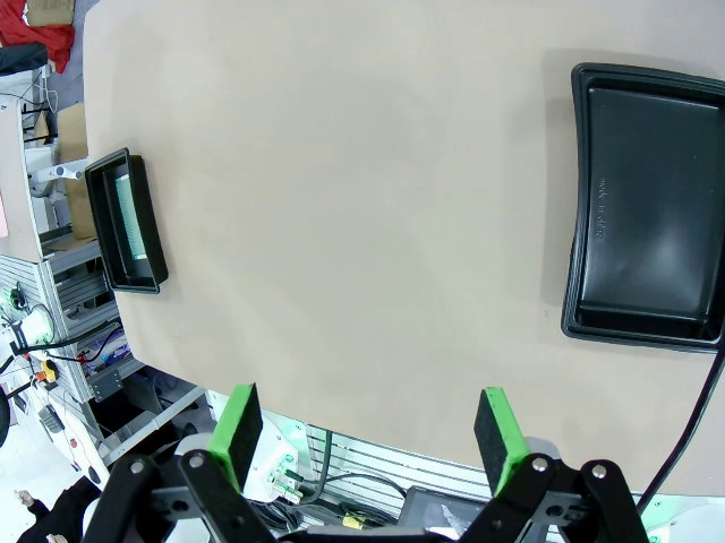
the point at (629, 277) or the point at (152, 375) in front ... The point at (629, 277)
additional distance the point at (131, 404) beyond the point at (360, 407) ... 1.907 m
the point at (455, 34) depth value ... 0.257 m
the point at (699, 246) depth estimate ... 0.225 m
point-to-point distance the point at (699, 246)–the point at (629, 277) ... 0.064 m
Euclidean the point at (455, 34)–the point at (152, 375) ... 2.340 m
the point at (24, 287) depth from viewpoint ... 1.259 m
